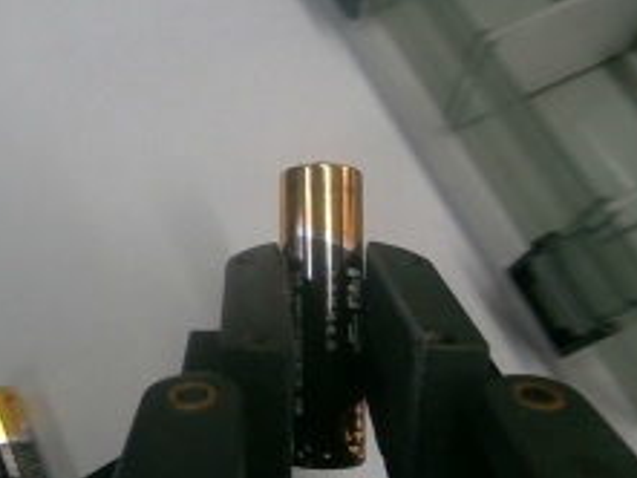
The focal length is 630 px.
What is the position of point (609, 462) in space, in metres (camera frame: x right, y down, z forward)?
(0.027, 0.021, 0.060)

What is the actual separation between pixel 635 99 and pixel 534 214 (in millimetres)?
62

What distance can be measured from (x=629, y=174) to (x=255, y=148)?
108 mm

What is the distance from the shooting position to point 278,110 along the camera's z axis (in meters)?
0.19

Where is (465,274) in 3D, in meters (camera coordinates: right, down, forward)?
(0.040, 0.010, 0.176)

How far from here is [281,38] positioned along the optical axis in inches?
7.97

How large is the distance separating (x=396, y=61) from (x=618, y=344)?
0.10 meters

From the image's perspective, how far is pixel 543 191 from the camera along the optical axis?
0.15 metres

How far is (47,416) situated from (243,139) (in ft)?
0.32

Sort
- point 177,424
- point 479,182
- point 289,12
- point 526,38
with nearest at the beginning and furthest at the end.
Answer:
point 177,424, point 526,38, point 479,182, point 289,12

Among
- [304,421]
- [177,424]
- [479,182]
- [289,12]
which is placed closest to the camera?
[177,424]

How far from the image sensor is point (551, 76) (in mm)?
191

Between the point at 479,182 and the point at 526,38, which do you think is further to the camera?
the point at 479,182

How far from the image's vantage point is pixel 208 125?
0.19m

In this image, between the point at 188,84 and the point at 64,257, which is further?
the point at 188,84

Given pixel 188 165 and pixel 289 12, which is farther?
pixel 289 12

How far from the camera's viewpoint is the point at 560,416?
67mm

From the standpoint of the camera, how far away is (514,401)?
0.07 m

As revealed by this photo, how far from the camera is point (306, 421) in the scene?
0.304 feet

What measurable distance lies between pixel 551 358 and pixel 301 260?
0.10m

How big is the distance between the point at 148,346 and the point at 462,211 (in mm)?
96

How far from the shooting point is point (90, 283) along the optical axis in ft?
0.56

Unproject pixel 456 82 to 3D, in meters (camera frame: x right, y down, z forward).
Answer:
(0.036, -0.041, 0.169)
